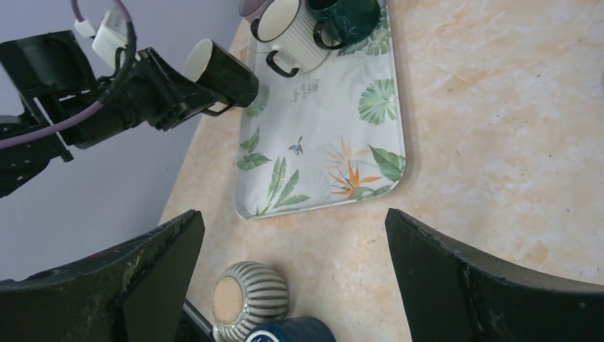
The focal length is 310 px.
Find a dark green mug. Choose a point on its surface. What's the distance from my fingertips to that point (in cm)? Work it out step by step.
Where the fingertips would meet: pixel (293, 215), depth ~ 14.9 cm
Dark green mug: pixel (347, 18), depth ~ 44.8 cm
Forward = object depth - fingertip depth = 44.8 - 14.9 = 29.9 cm
Right of the fingertips ~ 7.0 cm
Down from the fingertips ~ -24.7 cm
Total distance = sqrt(forward**2 + right**2 + down**2) = sqrt(29.9**2 + 7.0**2 + (-24.7)**2) = 39.4 cm
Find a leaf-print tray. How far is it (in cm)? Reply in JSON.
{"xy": [321, 147], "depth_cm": 47.0}
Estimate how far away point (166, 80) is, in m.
0.406
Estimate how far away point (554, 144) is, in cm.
29.7
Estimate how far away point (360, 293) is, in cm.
37.3
